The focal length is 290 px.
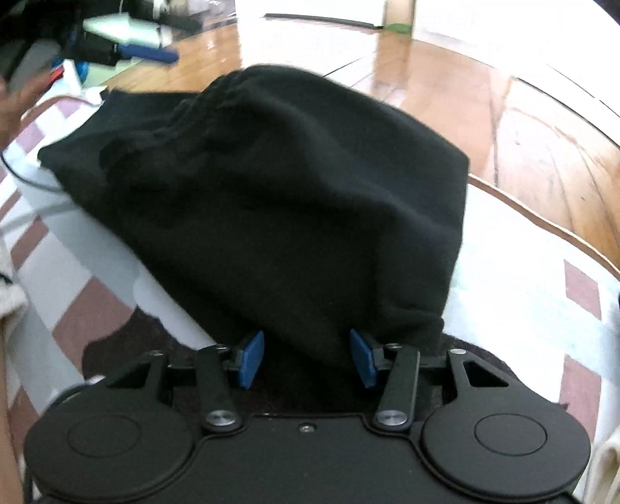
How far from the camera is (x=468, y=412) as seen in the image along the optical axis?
0.053 m

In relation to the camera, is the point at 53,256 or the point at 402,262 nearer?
the point at 402,262

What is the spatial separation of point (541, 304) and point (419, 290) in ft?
0.431

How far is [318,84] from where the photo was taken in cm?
15.6

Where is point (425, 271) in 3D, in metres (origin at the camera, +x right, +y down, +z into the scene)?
(0.062, 0.000, 0.136)

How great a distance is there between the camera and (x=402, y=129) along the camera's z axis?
157mm

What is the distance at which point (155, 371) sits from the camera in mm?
75

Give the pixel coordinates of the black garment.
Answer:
(295, 202)

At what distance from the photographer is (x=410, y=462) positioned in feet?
0.141

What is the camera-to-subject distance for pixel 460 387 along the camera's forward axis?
0.212 ft

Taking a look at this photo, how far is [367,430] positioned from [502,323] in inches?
6.31

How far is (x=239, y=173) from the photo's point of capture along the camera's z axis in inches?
5.84

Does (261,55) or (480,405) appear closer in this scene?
(480,405)

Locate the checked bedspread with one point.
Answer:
(543, 310)

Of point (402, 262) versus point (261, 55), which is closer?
point (402, 262)

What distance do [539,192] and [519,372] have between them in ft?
0.852

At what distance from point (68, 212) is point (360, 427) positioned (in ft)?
1.155

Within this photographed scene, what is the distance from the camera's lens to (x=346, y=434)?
0.053 m

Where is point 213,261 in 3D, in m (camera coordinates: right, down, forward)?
(-0.047, -0.006, 0.150)
